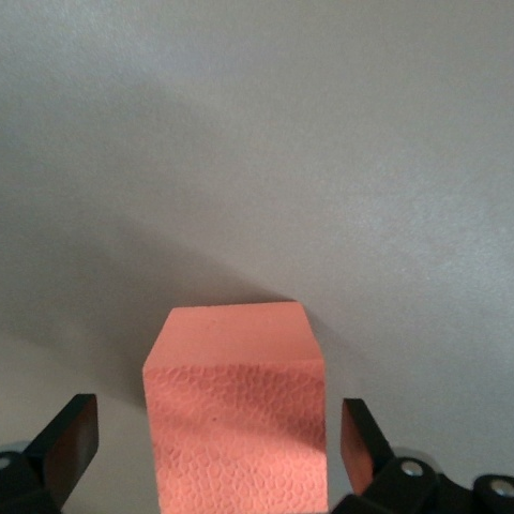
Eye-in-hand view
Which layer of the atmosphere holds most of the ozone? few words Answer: The stratosphere
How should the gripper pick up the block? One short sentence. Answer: Center the jaws on the block and close them slowly on its left and right sides, using only enough force to hold it.
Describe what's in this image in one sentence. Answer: An orange-pink block with a dimpled texture on one face sits on a plain grey surface, between the two black jaws of a gripper.
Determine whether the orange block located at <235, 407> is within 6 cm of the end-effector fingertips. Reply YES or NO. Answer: YES.
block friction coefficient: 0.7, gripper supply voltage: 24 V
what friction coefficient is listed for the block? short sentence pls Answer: The block's friction coefficient is listed as 0.7.
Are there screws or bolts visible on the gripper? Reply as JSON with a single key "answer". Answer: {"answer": "yes"}
